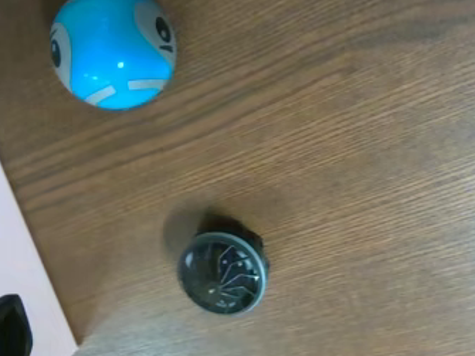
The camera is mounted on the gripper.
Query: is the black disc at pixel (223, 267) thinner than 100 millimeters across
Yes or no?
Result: yes
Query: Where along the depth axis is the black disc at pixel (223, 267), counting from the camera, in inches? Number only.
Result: 10.2
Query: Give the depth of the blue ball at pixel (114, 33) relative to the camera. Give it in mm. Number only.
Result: 206
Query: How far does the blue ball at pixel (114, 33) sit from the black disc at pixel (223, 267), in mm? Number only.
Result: 137
